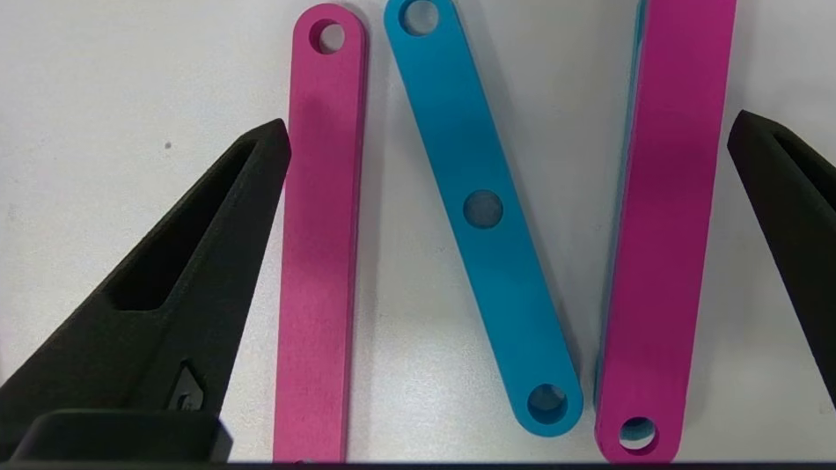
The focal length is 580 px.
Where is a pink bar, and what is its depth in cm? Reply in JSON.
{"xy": [326, 75], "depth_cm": 14.3}
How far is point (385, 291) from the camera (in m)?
0.149
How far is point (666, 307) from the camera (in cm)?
13.3
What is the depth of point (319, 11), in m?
0.143
